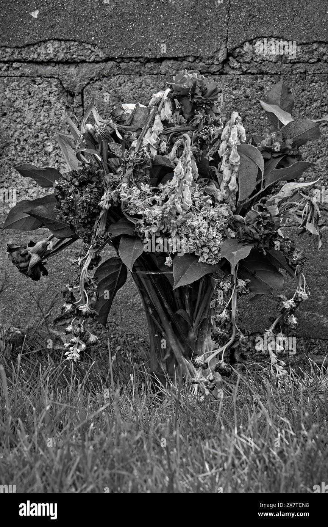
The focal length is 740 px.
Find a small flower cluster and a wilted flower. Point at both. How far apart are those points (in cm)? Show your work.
Small flower cluster: at (231, 158), depth ≈ 112.6 cm
Wilted flower: at (29, 258), depth ≈ 120.6 cm
Offset in the image plane ≈ 35.6 cm
Depth offset = 120.6 - 112.6 = 8.0 cm
Total distance = √(offset in the image plane² + depth offset²) = √(35.6² + 8.0²) = 36.5 cm
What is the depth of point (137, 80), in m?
1.629
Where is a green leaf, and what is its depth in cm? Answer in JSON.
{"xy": [109, 285], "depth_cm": 125.9}
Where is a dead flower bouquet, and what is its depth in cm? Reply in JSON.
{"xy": [177, 220], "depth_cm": 111.9}
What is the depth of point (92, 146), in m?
1.202
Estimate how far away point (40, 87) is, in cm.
163.7
